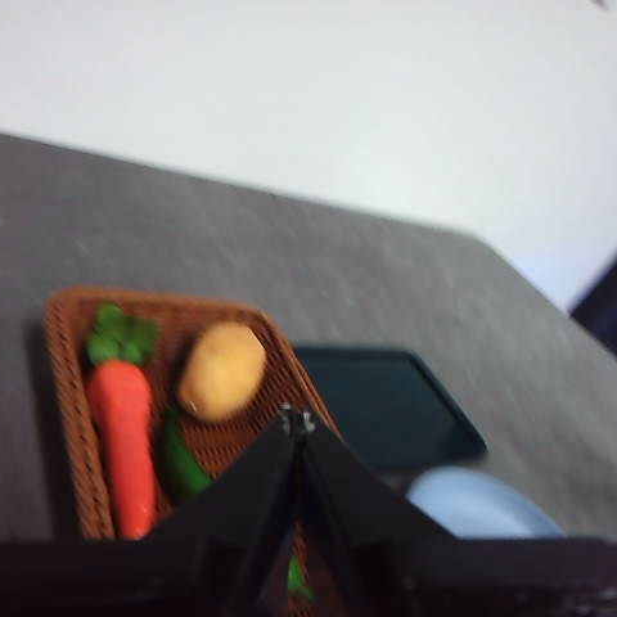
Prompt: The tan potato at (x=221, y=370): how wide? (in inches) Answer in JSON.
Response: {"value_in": 2.4}

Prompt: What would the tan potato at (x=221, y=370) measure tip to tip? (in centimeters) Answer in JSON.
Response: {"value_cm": 8.5}

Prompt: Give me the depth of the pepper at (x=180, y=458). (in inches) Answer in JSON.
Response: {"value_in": 15.4}

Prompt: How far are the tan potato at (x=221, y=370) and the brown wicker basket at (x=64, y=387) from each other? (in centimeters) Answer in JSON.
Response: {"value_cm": 11.1}

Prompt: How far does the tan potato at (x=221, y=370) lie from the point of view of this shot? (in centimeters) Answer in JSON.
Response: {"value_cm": 43.1}

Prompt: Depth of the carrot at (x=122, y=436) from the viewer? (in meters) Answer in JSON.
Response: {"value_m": 0.378}

